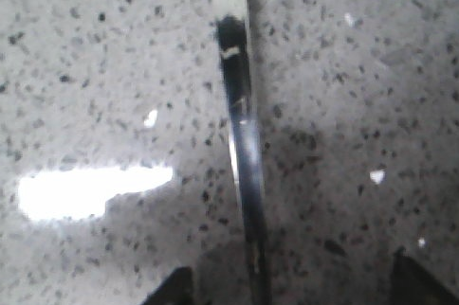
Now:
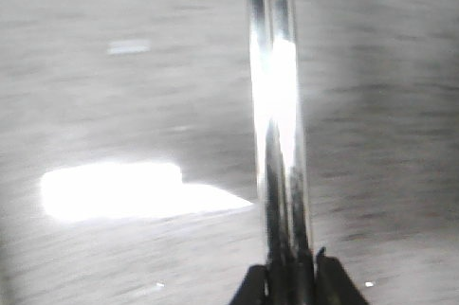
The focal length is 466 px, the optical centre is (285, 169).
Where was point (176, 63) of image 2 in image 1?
[149, 145]
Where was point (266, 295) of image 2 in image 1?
on the gripper
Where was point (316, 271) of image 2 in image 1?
on the gripper
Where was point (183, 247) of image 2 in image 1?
out of view
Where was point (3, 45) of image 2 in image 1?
out of view
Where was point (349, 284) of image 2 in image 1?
on the gripper
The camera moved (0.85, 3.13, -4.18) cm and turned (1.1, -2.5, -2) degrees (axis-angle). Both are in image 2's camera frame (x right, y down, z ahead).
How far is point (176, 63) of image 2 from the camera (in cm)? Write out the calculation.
In image 1: (149, 145)
Lens distortion: small
Corrected for the turn = (149, 145) rotated by (-1.1, 2.5, 2) degrees = (172, 150)
Shift in y = 150 - 63 = 87 px
Pixels from centre = 150 - 169 = -19 px
Depth = (focal length * move down - pixels from centre * move ahead) / shift = (466 * 3.13 - (-19) * (-4.18)) / 87 = (1458.58 - 79.42) / 87 = 1379.16 / 87 = 15.9 cm
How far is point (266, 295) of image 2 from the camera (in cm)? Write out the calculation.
In image 1: it moves with the camera, so can't triangulate
Depth by eye: about 9.8 cm
